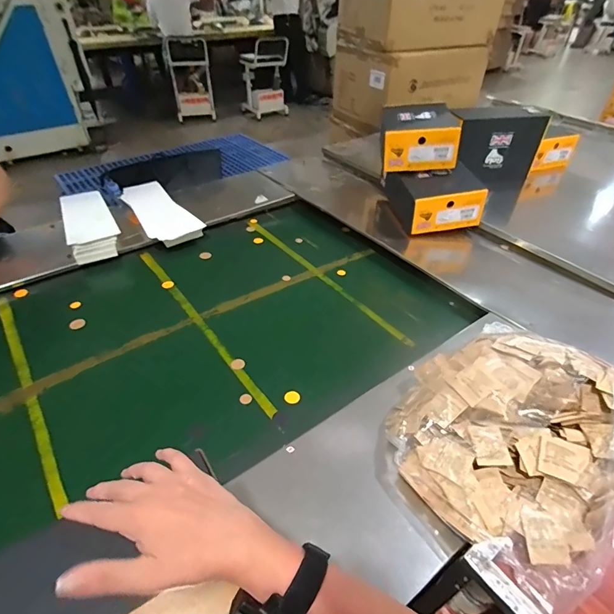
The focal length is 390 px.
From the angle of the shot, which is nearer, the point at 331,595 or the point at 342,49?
the point at 331,595

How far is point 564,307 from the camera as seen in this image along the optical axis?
886mm

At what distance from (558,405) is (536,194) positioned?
124.3 cm

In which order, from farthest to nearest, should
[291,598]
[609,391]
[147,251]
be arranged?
[147,251] > [609,391] > [291,598]

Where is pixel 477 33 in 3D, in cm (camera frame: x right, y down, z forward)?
(85.6, -136.3, 200.2)

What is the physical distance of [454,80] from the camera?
193.5 cm

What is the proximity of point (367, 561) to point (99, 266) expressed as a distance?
3.234 feet

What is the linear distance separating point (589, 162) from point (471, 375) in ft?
6.407

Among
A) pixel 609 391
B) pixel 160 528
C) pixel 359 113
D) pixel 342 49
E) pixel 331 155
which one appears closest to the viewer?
pixel 160 528

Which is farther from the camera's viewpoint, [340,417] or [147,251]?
[147,251]

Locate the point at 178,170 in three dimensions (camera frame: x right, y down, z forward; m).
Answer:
(-0.466, -0.491, 1.427)

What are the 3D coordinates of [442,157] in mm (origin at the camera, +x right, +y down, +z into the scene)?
(390, -424, 1125)

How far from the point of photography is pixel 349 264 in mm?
1111

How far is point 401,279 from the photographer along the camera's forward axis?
1074 mm

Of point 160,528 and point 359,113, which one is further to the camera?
point 359,113

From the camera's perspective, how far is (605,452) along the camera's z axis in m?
0.526

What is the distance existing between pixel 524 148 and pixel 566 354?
1.016 meters

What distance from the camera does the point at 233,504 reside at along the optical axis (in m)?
0.325

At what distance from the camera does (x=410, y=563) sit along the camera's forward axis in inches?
19.75

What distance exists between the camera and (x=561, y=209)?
2.081m

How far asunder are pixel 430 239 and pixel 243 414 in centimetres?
77.0

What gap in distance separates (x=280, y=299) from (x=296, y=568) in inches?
26.84

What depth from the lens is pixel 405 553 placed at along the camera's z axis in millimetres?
514
